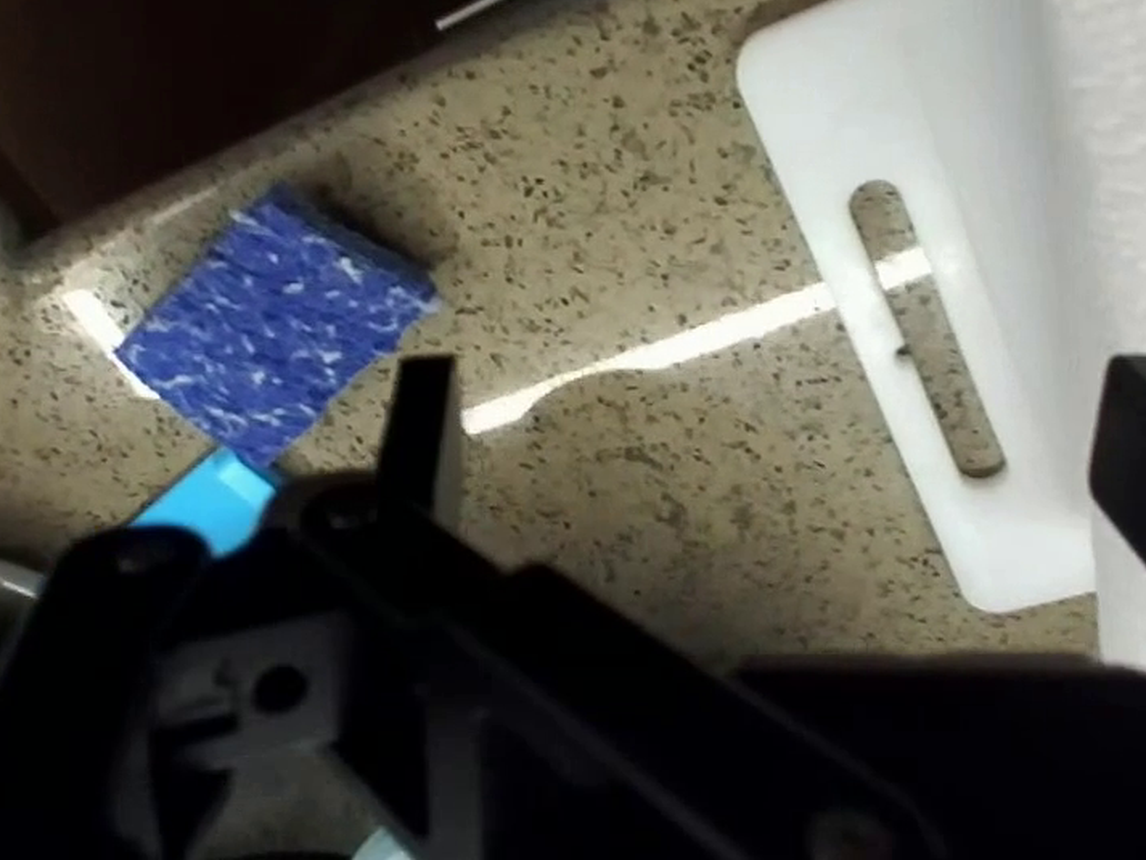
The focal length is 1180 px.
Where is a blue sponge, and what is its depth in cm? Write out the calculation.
Position in the image: (275, 327)
Endpoints: (202, 254), (347, 387)
Apparent span = sqrt((347 - 202)^2 + (387 - 254)^2) = 197 px
Physical span: about 6.8 cm
Depth = focal length * physical span / apparent span = 1180 * 6.8 / 197 = 40.7 cm
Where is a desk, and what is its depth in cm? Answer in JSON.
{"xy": [638, 507], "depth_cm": 44.8}
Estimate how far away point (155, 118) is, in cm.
58.1
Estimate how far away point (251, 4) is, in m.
0.724
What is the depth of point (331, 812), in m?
0.557
